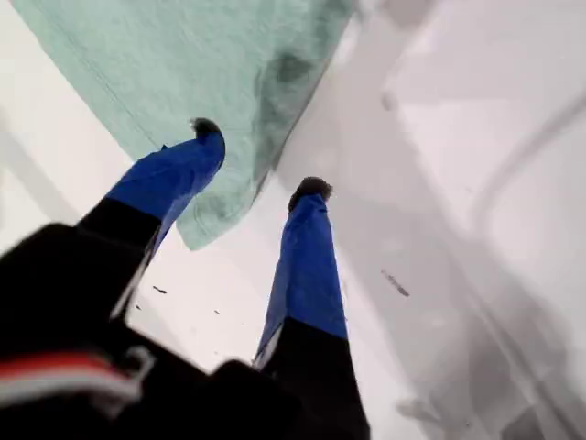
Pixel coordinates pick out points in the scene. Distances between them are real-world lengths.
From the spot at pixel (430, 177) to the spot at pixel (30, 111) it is 25 centimeters.
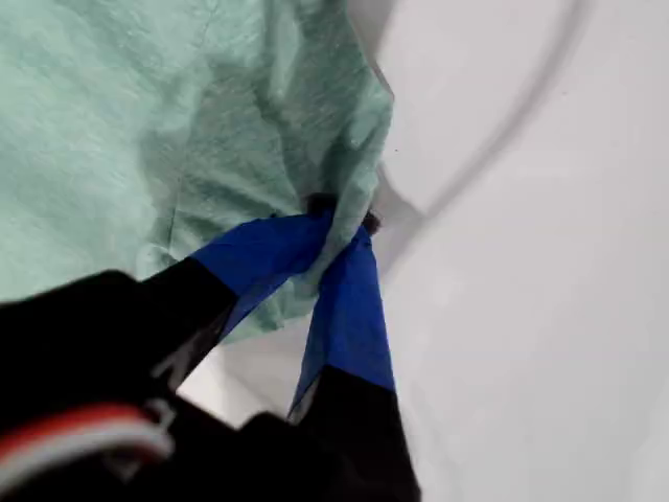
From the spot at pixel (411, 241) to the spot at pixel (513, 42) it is 7 centimeters.
